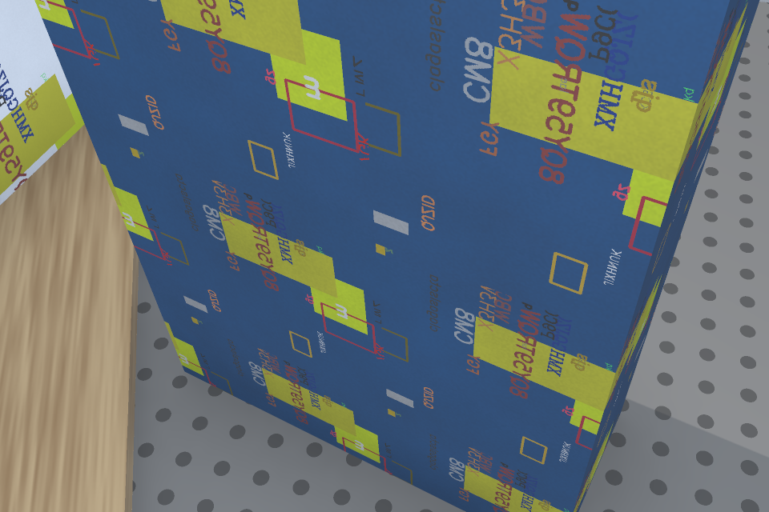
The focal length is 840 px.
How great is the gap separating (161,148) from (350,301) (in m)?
0.063

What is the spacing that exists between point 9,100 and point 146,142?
6.86 inches

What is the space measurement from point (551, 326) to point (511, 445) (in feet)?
0.193

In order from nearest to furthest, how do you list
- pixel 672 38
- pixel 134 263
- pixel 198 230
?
pixel 672 38 < pixel 198 230 < pixel 134 263

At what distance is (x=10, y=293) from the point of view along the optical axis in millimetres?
336

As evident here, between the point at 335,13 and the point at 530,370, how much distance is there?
3.82 inches

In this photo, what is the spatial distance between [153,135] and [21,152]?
189 millimetres

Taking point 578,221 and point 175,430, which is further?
point 175,430

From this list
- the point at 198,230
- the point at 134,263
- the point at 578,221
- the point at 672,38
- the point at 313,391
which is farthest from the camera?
the point at 134,263

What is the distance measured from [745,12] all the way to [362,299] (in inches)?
4.40

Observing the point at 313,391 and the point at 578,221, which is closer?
the point at 578,221

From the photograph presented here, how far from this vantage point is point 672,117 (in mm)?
132

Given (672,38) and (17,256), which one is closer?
(672,38)

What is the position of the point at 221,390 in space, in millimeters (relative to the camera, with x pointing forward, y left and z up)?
(312, 61, -50)

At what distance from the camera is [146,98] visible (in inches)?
7.95

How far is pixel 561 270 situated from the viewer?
0.556 feet

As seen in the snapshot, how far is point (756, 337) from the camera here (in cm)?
31.8

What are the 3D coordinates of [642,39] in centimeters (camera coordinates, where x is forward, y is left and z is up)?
(12.5, -3.9, 3.2)

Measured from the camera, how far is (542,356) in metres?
0.194

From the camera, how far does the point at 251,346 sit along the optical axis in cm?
27.1

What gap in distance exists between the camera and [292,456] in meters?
0.293

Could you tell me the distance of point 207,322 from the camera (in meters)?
0.275

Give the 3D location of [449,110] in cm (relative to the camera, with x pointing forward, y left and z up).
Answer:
(15.5, -1.2, 2.7)
